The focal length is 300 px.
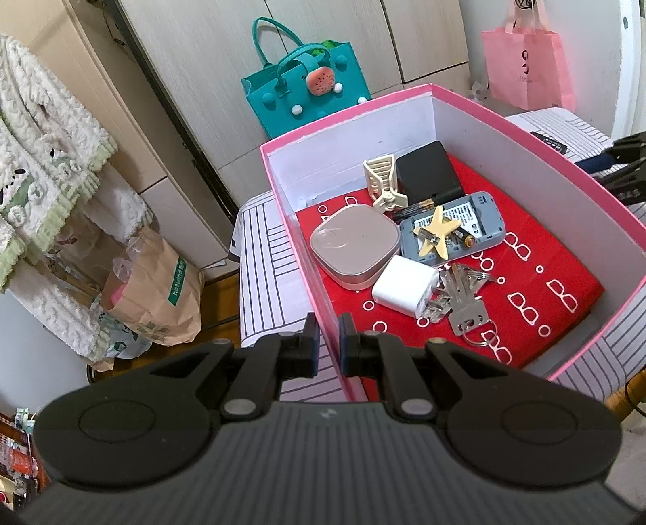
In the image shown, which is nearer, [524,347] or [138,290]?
[524,347]

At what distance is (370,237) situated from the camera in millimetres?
265

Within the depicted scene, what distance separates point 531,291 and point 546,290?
1.3cm

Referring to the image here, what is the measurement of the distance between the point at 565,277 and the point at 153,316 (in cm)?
96.8

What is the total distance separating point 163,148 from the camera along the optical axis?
0.912 meters

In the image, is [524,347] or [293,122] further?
[293,122]

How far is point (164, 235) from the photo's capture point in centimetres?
107.6

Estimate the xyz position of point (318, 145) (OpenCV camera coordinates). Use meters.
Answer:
(-0.010, -0.110, 0.305)

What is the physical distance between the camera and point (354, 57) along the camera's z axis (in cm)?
65.7

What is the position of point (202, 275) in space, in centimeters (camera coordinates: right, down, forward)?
(-48.4, 9.8, 108.8)

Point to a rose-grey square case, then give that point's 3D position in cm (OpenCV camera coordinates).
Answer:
(353, 244), at (2.3, -0.5, 26.6)

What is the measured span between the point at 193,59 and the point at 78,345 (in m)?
0.811

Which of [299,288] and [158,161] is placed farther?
[158,161]

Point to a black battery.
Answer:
[427, 173]

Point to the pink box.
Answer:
(323, 282)

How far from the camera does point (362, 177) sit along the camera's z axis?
34.5 cm

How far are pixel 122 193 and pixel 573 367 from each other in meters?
1.141

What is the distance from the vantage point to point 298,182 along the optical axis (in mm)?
327

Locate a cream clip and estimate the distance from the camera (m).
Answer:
(384, 181), 0.297 m

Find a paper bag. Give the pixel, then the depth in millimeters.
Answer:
[153, 286], 813 millimeters

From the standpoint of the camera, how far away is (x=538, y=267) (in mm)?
202

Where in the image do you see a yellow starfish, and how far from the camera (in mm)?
[436, 232], 247 mm

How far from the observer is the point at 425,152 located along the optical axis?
31.7 centimetres
